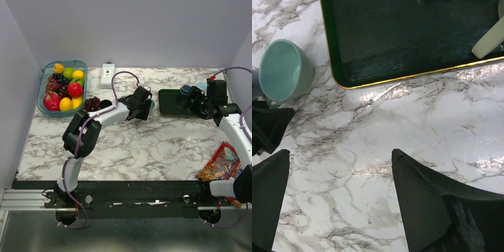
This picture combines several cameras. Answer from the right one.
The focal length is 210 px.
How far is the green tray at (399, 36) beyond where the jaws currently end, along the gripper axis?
19.5 cm.
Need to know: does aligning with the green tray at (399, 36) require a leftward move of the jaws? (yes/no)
No.
